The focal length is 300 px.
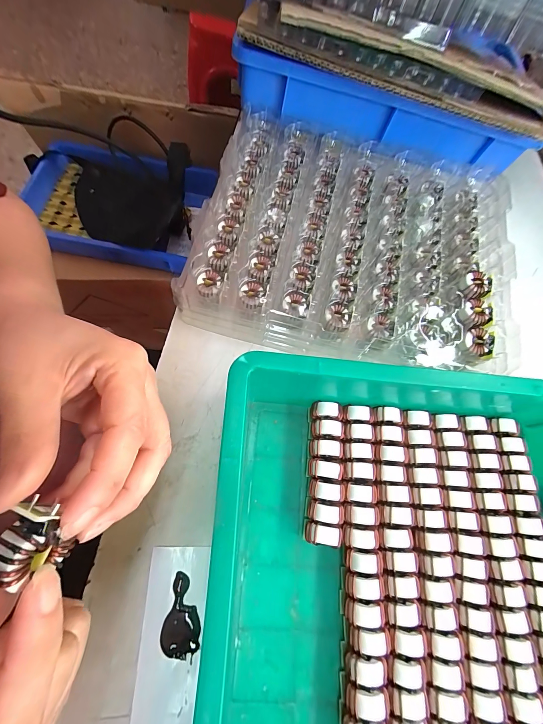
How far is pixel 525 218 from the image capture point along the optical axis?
0.452 meters

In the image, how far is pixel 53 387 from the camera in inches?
5.10

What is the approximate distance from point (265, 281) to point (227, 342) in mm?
68

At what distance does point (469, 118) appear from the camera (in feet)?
1.099

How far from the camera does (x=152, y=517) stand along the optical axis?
0.235 m

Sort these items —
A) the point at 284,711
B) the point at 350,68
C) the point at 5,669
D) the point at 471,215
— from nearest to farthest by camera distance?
the point at 5,669
the point at 284,711
the point at 350,68
the point at 471,215

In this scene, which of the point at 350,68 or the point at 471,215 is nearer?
the point at 350,68

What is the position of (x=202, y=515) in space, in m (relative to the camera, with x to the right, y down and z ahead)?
(-0.055, 0.121, 0.240)

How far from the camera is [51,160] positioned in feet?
2.069

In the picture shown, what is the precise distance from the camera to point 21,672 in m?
0.090

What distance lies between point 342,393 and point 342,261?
5.57 inches

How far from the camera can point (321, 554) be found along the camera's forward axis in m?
0.235

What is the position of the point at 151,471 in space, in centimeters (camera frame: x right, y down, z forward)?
(-5.5, 5.0, 13.8)

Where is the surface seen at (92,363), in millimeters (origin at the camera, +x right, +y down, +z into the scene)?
(-80, 1, 136)

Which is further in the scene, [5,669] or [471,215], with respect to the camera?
[471,215]

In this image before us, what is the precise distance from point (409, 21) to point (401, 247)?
218mm

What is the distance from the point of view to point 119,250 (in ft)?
1.884

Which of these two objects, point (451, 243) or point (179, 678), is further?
point (451, 243)

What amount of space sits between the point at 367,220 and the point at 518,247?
0.977 ft

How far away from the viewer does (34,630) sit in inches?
3.75

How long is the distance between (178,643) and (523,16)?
61.1cm

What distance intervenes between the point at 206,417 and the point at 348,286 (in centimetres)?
18.1

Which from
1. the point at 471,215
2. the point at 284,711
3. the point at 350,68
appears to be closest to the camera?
the point at 284,711
